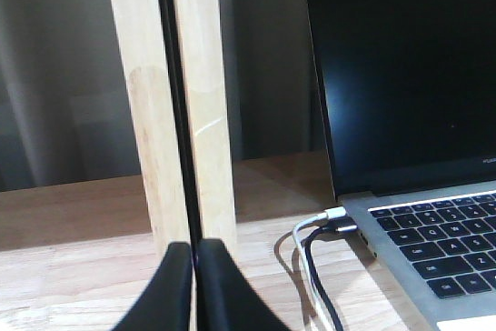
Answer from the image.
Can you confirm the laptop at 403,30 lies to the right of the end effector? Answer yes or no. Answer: Yes
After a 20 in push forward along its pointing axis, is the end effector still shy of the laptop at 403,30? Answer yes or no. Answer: No
